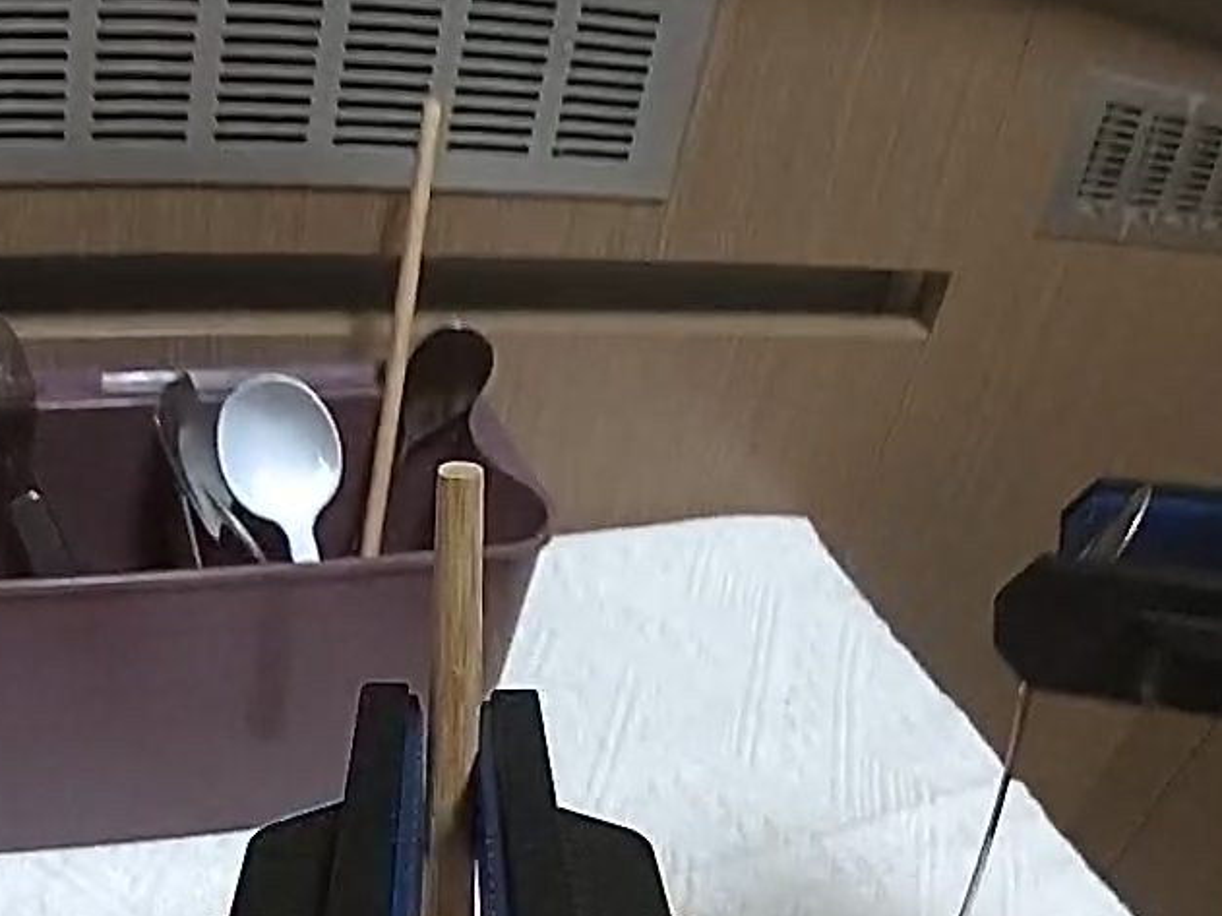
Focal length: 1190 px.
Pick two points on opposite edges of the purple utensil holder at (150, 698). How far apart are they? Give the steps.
True span ≈ 13.6 cm
Opposite edges: (116, 372), (154, 837)
Apparent span = √((154 − 116)² + (837 − 372)²) = 467 px
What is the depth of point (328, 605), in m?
0.294
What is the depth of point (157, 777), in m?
0.312
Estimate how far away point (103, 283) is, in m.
0.380
